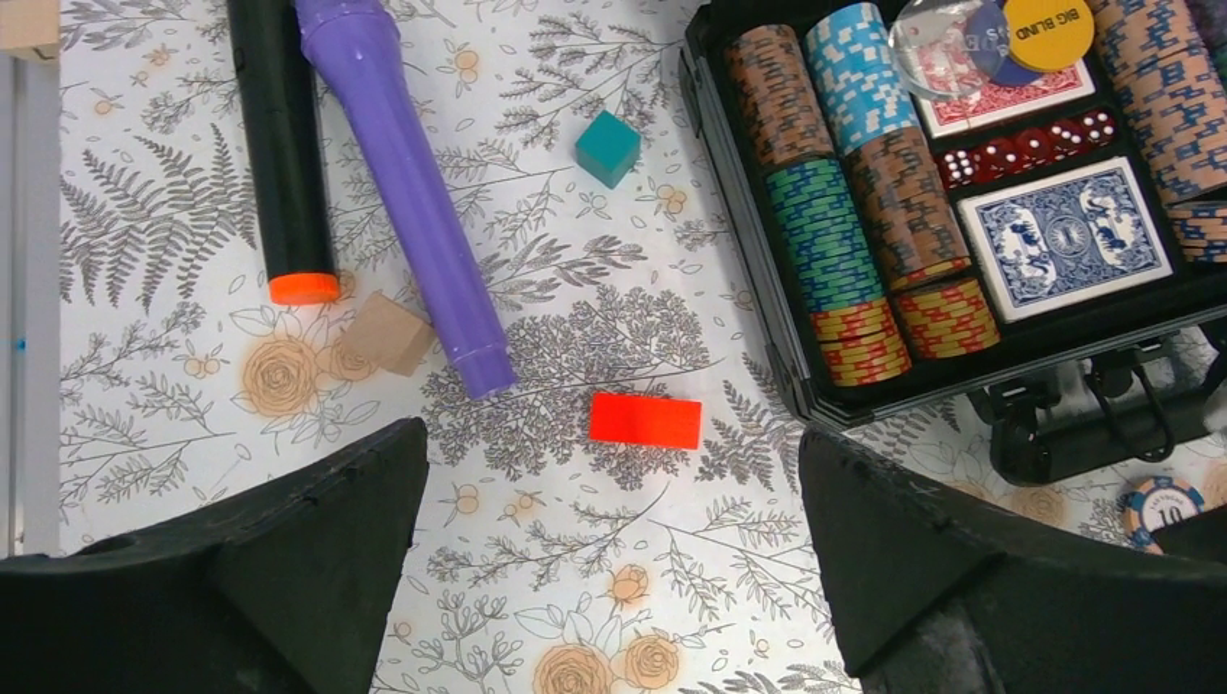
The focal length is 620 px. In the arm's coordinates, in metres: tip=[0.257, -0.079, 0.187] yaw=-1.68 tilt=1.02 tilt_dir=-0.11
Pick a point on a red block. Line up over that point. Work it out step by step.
Red block: pixel (641, 420)
Where the gripper would land: (609, 440)
Gap right in the picture ≈ 0.016 m
Gap up in the picture ≈ 0.010 m
Picture right, in the arm's axes = (cos(yaw), sin(yaw)) = (cos(-1.68), sin(-1.68)) = (-0.109, -0.994)
Picture up, in the arm's axes = (-sin(yaw), cos(yaw)) = (0.994, -0.109)
Move = gap right * picture right + gap up * picture up = 0.016 * (-0.109, -0.994) + 0.010 * (0.994, -0.109) = (0.008, -0.017) m
Goal = tip + move = (0.257, -0.079) + (0.008, -0.017) = (0.265, -0.096) m
Distance to move = sqrt(0.008^2 + (-0.017)^2) = 0.019 m
Lined up before moving (within 0.02 m)? 0.019 < 0.02, so yes
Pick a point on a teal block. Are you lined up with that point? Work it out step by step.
Teal block: pixel (606, 148)
Where the gripper would land: (609, 440)
Gap right in the picture ≈ -0.002 m
Gap up in the picture ≈ 0.148 m
Picture right, in the arm's axes = (cos(yaw), sin(yaw)) = (cos(-1.68), sin(-1.68)) = (-0.109, -0.994)
Picture up, in the arm's axes = (-sin(yaw), cos(yaw)) = (0.994, -0.109)
Move = gap right * picture right + gap up * picture up = -0.002 * (-0.109, -0.994) + 0.148 * (0.994, -0.109) = (0.147, -0.014) m
Goal = tip + move = (0.257, -0.079) + (0.147, -0.014) = (0.404, -0.093) m
Distance to move = sqrt(0.147^2 + (-0.014)^2) = 0.148 m
Lined up (within 0.02 m)? 0.148 >= 0.02, so no
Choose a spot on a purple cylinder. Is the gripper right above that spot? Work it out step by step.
Purple cylinder: pixel (350, 36)
Where the gripper would land: (609, 440)
Gap right in the picture ≈ -0.129 m
Gap up in the picture ≈ 0.196 m
Picture right, in the arm's axes = (cos(yaw), sin(yaw)) = (cos(-1.68), sin(-1.68)) = (-0.109, -0.994)
Picture up, in the arm's axes = (-sin(yaw), cos(yaw)) = (0.994, -0.109)
Move = gap right * picture right + gap up * picture up = -0.129 * (-0.109, -0.994) + 0.196 * (0.994, -0.109) = (0.209, 0.107) m
Goal = tip + move = (0.257, -0.079) + (0.209, 0.107) = (0.466, 0.028) m
Distance to move = sqrt(0.209^2 + 0.107^2) = 0.235 m
Lined up (within 0.02 m)? 0.235 >= 0.02, so no
